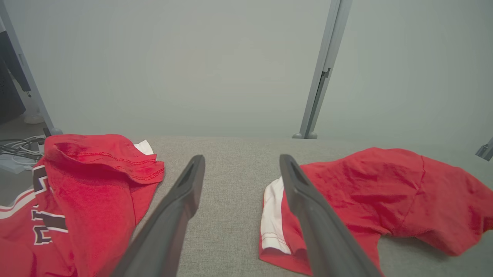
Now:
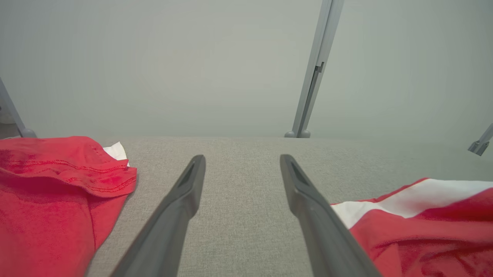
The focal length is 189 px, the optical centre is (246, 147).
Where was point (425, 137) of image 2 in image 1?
[432, 140]
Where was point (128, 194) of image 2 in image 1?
[159, 183]
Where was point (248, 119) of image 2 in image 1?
[257, 121]
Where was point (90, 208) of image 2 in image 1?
[130, 192]
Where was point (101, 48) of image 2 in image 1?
[125, 55]
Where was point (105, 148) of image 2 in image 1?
[135, 145]
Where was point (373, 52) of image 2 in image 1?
[378, 58]
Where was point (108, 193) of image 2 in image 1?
[143, 180]
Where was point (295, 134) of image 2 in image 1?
[302, 136]
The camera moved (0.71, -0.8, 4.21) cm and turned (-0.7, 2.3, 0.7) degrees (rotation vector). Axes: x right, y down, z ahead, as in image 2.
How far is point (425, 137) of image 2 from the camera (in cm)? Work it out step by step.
Match in image 1: (432, 140)
Lens distortion: too large to triangulate
Depth by eye ≈ 85.5 cm
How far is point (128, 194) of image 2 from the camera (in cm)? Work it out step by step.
Match in image 1: (159, 183)
Lens distortion: small
With the camera's turn undone = (159, 183) rotated by (0.7, -2.3, -0.7) degrees = (150, 182)
Disparity in x = 150 - 128 = 22 px
Pixels from centre = 150 - 246 = -96 px
Depth = (focal length · move right - pixels from centre · move ahead) / disparity = (189 · 0.71 - (-96) · 4.21) / 22 = (134.19 - (-404.16)) / 22 = 538.35 / 22 = 24.5 cm
